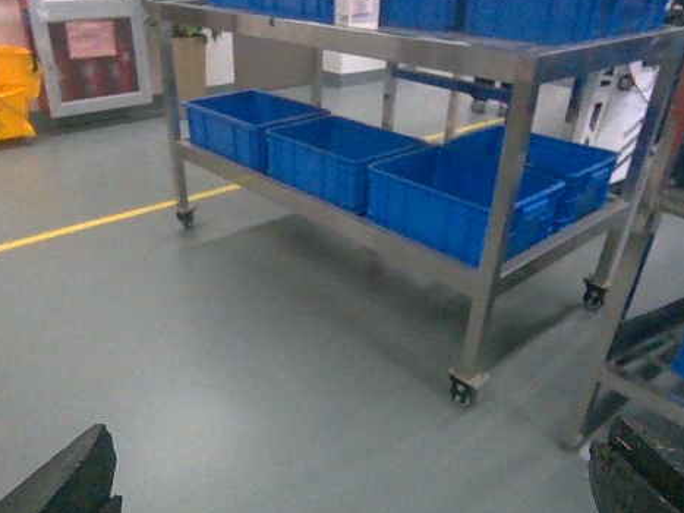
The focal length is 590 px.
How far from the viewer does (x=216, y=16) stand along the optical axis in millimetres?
1963

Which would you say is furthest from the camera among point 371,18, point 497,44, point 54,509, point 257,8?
point 257,8

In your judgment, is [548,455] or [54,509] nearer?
[54,509]

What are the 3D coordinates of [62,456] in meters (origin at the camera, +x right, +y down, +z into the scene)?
(-0.042, 0.030, 0.085)

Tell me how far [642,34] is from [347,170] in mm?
800

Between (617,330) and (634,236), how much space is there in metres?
0.219

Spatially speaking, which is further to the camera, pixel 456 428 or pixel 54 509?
pixel 456 428

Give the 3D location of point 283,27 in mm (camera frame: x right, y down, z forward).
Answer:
(-168, -649, 1725)

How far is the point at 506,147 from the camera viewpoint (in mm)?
1276

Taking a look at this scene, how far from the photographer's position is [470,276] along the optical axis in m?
1.455

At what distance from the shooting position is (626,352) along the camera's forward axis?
4.770 feet

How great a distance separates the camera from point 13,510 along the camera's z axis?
0.074 meters

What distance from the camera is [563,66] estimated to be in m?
1.259

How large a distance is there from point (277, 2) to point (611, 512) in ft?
6.574

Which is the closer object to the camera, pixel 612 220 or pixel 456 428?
pixel 456 428

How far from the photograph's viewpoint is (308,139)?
2138mm

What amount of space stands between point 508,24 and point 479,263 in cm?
60.3

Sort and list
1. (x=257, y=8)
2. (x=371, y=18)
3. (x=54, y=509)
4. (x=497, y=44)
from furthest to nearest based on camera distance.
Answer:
(x=257, y=8), (x=371, y=18), (x=497, y=44), (x=54, y=509)

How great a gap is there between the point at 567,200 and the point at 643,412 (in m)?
0.612

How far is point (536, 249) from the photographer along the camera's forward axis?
5.200 feet

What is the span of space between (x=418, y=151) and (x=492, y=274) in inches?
22.30

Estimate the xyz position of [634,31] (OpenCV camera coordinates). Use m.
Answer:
(0.734, -0.564, 1.573)

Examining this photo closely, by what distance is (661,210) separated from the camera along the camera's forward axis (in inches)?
45.48
